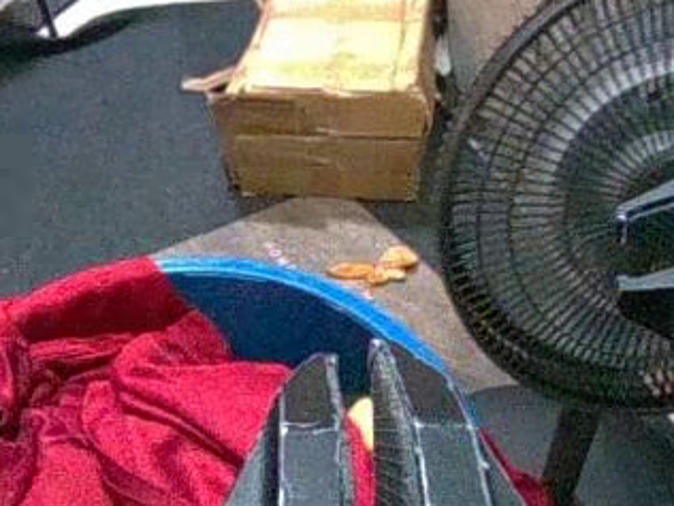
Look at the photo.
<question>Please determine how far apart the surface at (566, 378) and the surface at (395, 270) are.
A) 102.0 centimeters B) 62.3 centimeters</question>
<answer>B</answer>
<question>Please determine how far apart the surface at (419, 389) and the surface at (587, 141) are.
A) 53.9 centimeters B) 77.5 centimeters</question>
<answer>A</answer>
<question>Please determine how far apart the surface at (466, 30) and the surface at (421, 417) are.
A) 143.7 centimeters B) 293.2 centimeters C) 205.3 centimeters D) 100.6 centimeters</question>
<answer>A</answer>
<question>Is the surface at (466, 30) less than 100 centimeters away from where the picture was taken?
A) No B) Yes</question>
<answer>A</answer>
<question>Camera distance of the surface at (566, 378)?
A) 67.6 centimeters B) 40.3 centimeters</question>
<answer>A</answer>
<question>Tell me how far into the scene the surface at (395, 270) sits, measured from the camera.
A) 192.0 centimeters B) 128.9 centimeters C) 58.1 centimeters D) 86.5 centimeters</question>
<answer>B</answer>
